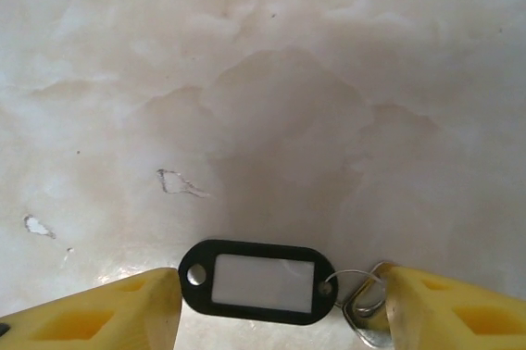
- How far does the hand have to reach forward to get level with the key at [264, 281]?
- 1.5 centimeters or so.
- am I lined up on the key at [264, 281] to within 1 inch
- Yes
